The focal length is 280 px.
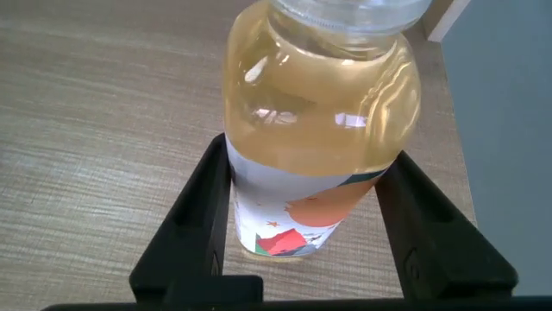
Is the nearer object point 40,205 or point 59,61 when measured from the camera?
point 40,205

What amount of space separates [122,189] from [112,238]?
0.04m

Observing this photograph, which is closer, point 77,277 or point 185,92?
point 77,277

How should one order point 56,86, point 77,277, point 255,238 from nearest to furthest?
point 255,238, point 77,277, point 56,86

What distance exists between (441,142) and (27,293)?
0.35 meters

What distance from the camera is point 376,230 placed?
222 millimetres

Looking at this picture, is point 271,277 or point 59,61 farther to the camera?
point 59,61

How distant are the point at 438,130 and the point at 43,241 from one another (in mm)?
345

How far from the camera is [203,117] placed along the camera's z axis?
0.26 meters

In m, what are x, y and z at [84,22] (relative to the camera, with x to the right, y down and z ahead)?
(-0.214, -0.148, 0.314)

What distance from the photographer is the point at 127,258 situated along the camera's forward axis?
0.20m

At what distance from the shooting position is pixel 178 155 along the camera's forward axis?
238 millimetres

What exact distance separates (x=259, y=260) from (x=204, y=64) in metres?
0.20

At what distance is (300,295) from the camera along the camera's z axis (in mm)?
194

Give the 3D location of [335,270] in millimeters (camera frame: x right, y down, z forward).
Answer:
(44, 86, 205)

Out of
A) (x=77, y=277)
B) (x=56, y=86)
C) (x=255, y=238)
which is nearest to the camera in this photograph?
(x=255, y=238)

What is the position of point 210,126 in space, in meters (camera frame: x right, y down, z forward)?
(-0.058, -0.025, 0.255)

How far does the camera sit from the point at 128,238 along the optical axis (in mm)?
203

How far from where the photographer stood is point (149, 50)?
0.981 ft

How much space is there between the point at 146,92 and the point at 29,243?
0.492 feet

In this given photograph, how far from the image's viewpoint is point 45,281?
186mm

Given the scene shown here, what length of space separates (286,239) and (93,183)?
0.17 m

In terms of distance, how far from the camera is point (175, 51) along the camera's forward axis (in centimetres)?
30.1
